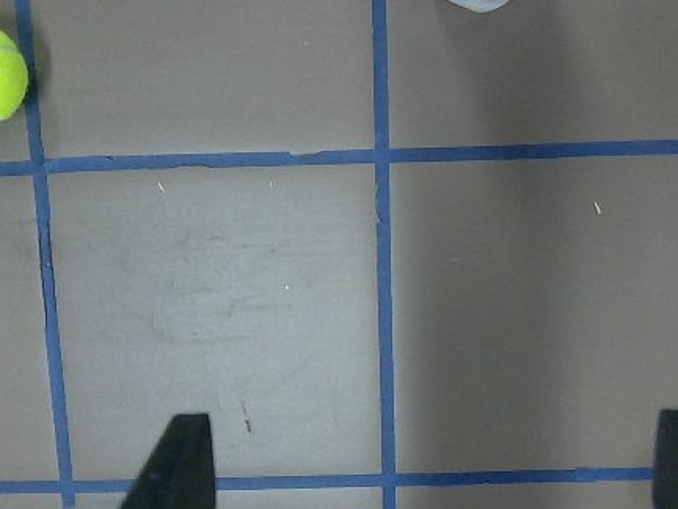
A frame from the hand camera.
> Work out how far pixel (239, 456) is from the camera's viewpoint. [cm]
approximately 54.9 cm
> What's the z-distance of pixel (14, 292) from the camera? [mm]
approximately 540 mm
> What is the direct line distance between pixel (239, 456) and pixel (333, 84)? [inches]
approximately 11.0 in
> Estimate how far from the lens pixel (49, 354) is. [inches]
approximately 21.5 in
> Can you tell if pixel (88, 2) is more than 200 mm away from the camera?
yes
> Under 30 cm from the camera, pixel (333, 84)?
no
